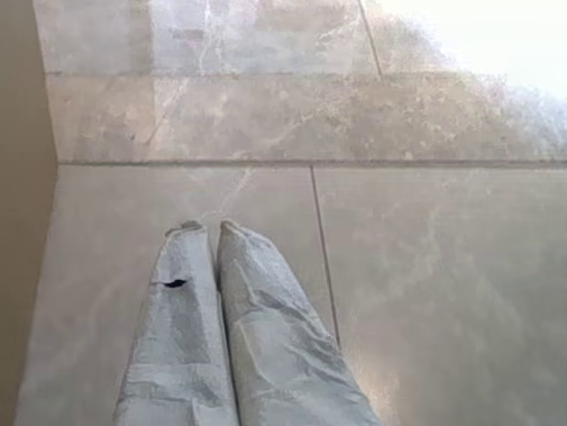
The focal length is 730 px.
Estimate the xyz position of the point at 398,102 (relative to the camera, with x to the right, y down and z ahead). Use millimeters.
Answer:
(187, -183, 1324)

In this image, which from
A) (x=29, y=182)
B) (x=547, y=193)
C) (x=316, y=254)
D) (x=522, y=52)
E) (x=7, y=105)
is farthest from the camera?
(x=522, y=52)

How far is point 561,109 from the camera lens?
1.34 meters

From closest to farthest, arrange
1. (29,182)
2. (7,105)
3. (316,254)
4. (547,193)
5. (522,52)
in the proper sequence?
1. (7,105)
2. (29,182)
3. (316,254)
4. (547,193)
5. (522,52)

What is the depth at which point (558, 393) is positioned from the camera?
0.92m

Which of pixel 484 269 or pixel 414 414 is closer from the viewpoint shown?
pixel 414 414

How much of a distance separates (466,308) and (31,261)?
0.57 meters

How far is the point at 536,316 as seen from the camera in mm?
1001

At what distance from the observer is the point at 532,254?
1.08m

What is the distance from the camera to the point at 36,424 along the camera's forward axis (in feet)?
2.63

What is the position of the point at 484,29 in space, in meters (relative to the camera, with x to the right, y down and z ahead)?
(0.371, -0.343, 1.525)

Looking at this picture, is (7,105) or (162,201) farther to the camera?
(162,201)

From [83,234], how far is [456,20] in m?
0.89

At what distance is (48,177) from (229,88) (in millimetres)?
404

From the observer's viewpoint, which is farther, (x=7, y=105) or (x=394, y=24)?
(x=394, y=24)

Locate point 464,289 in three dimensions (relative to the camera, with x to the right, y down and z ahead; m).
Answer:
(0.234, 0.104, 1.025)

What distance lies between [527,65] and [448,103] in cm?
20.2

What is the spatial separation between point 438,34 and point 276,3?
0.32 meters

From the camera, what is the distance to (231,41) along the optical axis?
4.708 feet

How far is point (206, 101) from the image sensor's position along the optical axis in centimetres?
128.9

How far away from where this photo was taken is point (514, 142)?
1.27 metres

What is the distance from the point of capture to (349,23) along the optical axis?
151.0 centimetres

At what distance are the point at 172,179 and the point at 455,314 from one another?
0.45 metres
